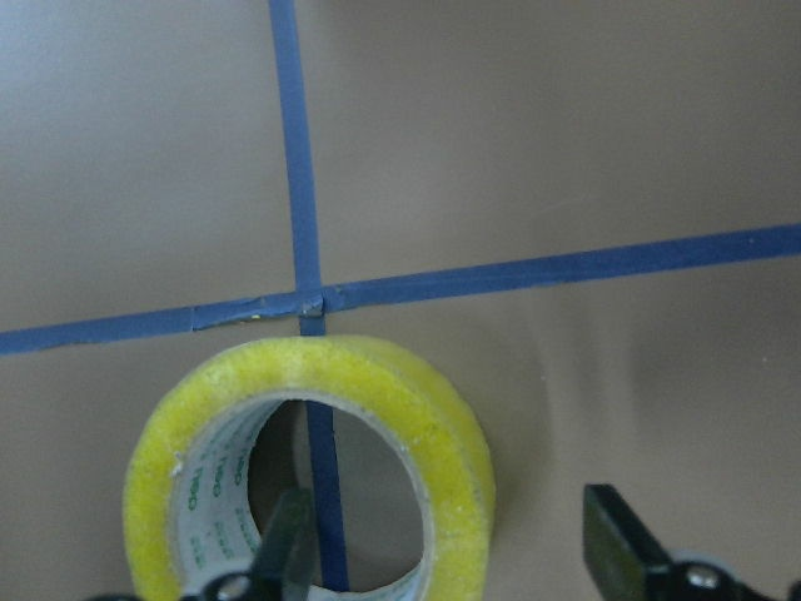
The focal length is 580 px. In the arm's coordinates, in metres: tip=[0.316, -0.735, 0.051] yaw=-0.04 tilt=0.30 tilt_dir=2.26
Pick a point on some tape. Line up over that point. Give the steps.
Tape: pixel (190, 526)
Spot straight below the gripper: (446, 511)
Error right in the picture ≈ -0.082 m
Error up in the picture ≈ -0.008 m
Picture right, in the arm's axes = (cos(yaw), sin(yaw)) = (cos(-0.04), sin(-0.04)) = (0.999, -0.040)
Picture up, in the arm's axes = (-sin(yaw), cos(yaw)) = (0.040, 0.999)
Move = error right · picture right + error up · picture up = -0.082 · (0.999, -0.040) + (-0.008) · (0.040, 0.999) = (-0.082, -0.005) m
Goal = tip + move = (0.316, -0.735) + (-0.082, -0.005) = (0.234, -0.740) m
Length of the move = √((-0.082)² + (-0.005)²) = 0.082 m
Already lined up (within 0.02 m)? 0.082 ≥ 0.02, so no
